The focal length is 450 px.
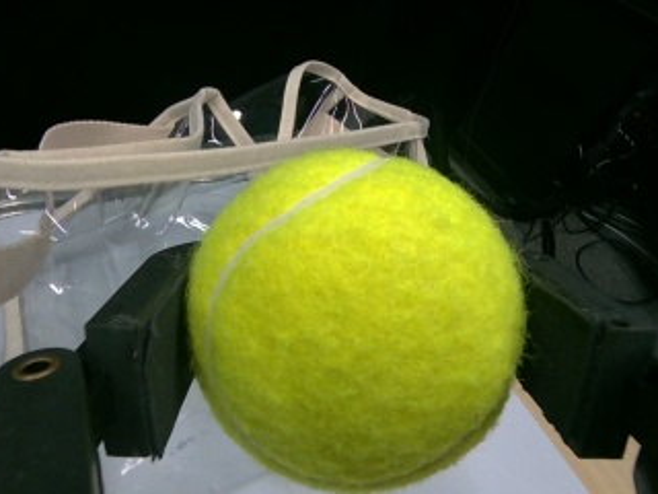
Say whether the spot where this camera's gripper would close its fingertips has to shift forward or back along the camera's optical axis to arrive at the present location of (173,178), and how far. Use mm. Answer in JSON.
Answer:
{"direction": "forward", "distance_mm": 47}

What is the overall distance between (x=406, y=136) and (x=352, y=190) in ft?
0.64

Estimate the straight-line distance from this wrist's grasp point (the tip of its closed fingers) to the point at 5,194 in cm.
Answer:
14.1

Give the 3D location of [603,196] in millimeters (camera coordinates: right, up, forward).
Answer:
(1058, 195, 1762)

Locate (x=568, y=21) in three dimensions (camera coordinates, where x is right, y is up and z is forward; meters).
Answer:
(0.624, 0.588, 1.184)

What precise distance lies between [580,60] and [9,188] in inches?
56.83

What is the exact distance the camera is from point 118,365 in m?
0.07

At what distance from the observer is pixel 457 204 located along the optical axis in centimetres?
7.7

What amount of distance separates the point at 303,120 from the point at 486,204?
1349mm

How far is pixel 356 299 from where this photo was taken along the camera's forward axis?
6.7cm

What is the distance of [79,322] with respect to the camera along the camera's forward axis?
1.040ft

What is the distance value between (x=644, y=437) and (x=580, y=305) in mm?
21

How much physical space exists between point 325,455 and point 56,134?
237 millimetres

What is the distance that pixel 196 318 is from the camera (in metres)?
0.08

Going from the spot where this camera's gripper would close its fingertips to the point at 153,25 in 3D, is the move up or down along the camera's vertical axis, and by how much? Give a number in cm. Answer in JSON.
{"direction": "up", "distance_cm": 49.8}

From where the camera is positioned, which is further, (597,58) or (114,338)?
(597,58)

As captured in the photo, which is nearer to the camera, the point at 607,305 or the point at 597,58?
the point at 607,305

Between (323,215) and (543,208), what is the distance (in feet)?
5.56

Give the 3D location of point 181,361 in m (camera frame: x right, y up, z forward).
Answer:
(-0.027, -0.021, 0.081)

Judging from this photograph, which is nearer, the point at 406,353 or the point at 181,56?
the point at 406,353

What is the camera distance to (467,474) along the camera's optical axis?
1.023 feet

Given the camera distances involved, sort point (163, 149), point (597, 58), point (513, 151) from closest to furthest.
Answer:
point (163, 149) < point (597, 58) < point (513, 151)

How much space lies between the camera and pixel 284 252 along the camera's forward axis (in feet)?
0.23

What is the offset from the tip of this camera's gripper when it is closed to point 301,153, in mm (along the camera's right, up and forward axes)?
(-16, 48, 84)

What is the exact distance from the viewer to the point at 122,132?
0.860 feet

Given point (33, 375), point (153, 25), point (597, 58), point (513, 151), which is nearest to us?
point (33, 375)

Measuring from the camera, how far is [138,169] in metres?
0.15
